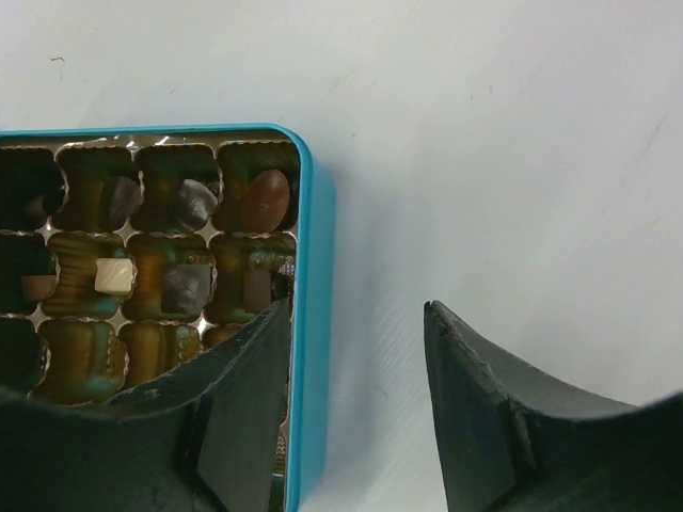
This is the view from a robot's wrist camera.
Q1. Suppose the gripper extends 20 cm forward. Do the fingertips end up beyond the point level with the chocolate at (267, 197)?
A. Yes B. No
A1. A

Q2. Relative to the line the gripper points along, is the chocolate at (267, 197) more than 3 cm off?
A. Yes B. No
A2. A

